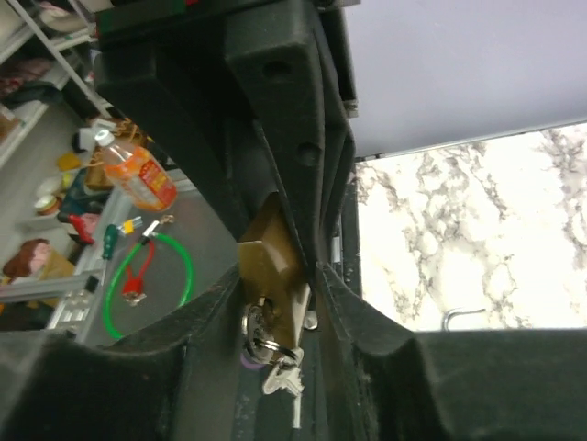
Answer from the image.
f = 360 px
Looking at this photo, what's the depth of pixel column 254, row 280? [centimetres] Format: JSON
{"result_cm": 12.7}
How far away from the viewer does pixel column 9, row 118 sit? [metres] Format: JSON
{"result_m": 1.891}
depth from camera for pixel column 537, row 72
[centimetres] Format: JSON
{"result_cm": 60.7}
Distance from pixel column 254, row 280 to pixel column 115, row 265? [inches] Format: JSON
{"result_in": 28.6}
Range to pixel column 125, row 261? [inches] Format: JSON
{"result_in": 29.0}
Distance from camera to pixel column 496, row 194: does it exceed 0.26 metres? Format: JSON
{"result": true}
